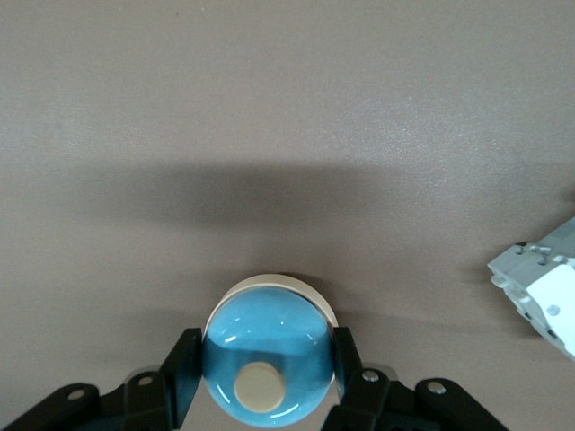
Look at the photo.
I'd like the distance from the camera to the spot at (551, 46). [inches] Round it. Write numbers in words.

Six inches

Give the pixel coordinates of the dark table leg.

Not in view

Can you see the blue bell? Answer yes or no.

Yes

Please tell me the depth of the spot at (221, 78) as seen from the camera. [inches] Round it. Write numbers in words.

Six inches

